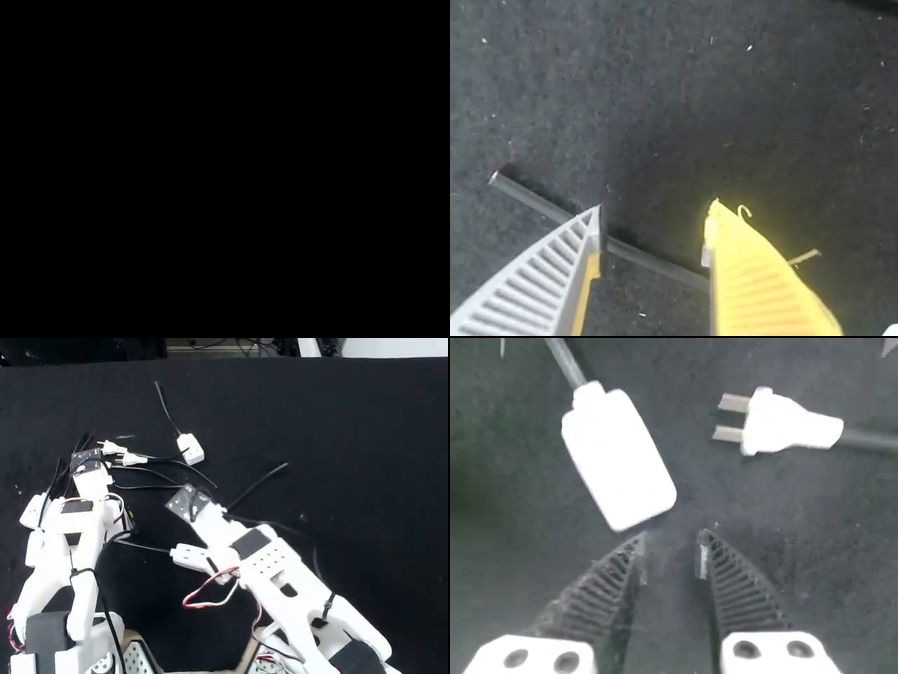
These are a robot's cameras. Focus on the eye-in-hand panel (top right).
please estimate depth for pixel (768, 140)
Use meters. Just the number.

0.136

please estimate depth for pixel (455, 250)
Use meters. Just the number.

0.134

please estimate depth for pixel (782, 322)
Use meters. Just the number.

0.082

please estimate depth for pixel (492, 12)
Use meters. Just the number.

0.118

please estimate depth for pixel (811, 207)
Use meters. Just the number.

0.143

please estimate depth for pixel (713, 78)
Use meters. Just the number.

0.130

